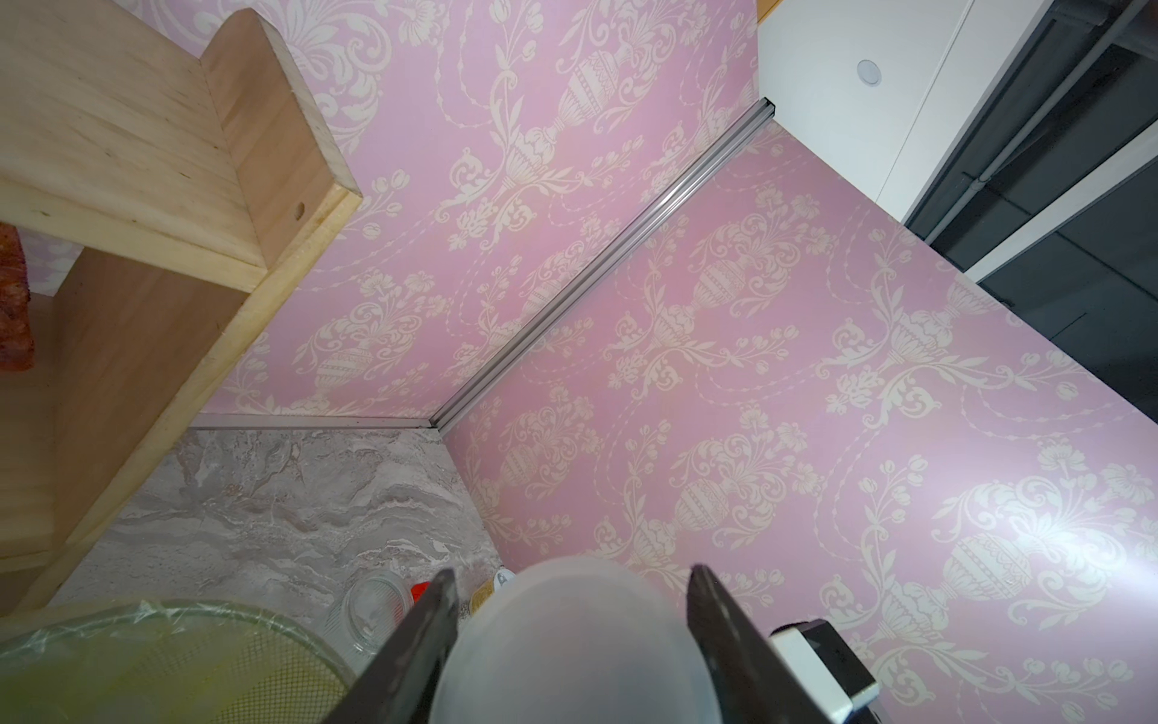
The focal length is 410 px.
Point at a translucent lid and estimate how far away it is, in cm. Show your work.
Location: (576, 647)
Edges: (458, 640), (693, 640)
Size in the image = 693 - 458 = 235 px
Actual size ~ 4.4 cm
Depth = focal length * actual size / size in the image = 410 * 4.4 / 235 = 7.7 cm
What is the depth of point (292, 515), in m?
0.567
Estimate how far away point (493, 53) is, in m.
0.449
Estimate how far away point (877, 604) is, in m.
0.625
